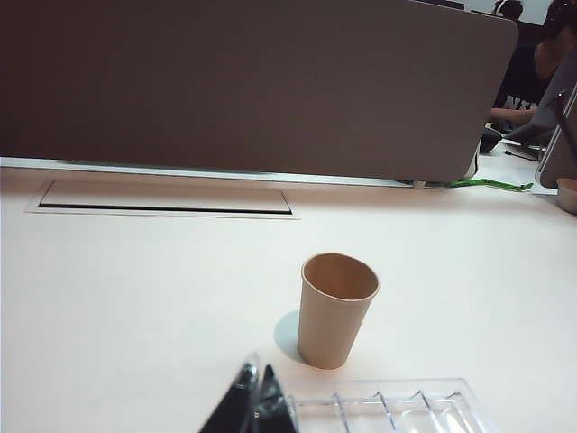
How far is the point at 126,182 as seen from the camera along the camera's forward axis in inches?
26.62

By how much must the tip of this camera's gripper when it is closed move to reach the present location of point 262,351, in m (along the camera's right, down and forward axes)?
(-0.023, 0.093, 0.307)

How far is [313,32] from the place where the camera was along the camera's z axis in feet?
2.16

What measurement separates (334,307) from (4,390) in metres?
0.27

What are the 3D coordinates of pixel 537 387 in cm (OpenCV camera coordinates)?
(24.5, 17.3, 41.7)

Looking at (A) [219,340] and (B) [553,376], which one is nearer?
(A) [219,340]

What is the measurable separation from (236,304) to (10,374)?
0.21 m

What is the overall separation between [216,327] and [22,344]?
0.564 ft

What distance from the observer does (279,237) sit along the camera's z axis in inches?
23.69

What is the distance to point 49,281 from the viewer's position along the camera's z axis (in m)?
0.44

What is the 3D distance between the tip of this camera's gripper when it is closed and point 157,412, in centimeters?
28.0

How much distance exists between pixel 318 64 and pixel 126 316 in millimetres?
494

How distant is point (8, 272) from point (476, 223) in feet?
2.37

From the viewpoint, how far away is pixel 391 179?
842 mm

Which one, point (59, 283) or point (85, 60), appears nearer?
point (59, 283)

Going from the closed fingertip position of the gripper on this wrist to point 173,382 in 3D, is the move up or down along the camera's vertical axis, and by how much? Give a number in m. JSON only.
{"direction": "down", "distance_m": 0.105}

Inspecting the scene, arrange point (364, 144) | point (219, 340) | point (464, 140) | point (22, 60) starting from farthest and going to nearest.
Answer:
point (464, 140) > point (364, 144) > point (22, 60) > point (219, 340)

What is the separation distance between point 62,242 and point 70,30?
0.30 m

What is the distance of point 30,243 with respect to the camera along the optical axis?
49.6cm

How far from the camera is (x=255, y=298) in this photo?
1.551 feet

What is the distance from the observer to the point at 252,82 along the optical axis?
2.214 feet

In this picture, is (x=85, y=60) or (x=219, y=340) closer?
(x=219, y=340)

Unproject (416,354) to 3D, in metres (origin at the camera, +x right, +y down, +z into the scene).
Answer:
(0.127, 0.144, 0.433)

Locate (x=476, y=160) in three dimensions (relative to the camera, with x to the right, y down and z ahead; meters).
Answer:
(0.423, -0.135, 0.964)

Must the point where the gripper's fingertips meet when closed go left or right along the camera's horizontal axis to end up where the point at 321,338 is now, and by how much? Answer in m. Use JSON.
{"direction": "right", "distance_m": 0.033}

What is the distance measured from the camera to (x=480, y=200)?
0.87 metres

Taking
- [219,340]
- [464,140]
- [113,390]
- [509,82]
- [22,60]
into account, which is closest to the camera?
[113,390]
